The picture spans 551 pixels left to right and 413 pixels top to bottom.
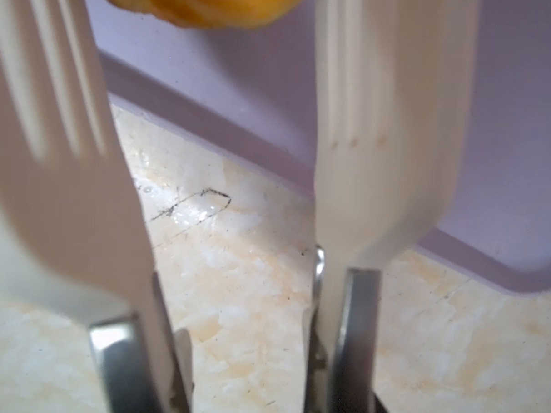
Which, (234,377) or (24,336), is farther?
(234,377)

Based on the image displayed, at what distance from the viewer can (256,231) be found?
13.6 centimetres

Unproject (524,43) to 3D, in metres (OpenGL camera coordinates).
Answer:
(0.088, 0.055, -0.112)

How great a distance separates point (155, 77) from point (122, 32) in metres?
0.01

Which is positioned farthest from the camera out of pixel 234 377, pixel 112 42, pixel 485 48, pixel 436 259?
pixel 234 377

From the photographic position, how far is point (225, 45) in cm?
9.6

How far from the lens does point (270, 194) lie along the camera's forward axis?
129mm

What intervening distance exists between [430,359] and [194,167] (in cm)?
18.4

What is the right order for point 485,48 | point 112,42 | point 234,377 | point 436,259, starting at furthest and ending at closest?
point 234,377 > point 436,259 > point 485,48 > point 112,42

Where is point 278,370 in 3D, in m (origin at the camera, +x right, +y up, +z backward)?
(0.001, -0.089, -0.185)

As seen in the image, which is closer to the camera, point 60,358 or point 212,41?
point 212,41

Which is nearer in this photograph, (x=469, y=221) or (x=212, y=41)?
(x=212, y=41)

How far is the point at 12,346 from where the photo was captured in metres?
0.15

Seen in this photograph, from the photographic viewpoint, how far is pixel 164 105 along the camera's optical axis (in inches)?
3.83

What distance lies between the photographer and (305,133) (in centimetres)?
11.5

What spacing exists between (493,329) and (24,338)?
0.26 m

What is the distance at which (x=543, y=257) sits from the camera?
16.7cm

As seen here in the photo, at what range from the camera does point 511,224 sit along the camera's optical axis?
0.15m

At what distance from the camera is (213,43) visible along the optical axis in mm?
96

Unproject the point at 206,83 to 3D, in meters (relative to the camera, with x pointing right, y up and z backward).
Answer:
(-0.024, 0.040, -0.101)

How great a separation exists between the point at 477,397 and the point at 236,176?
234mm

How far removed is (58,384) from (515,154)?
0.809ft

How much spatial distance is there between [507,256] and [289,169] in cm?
12.5
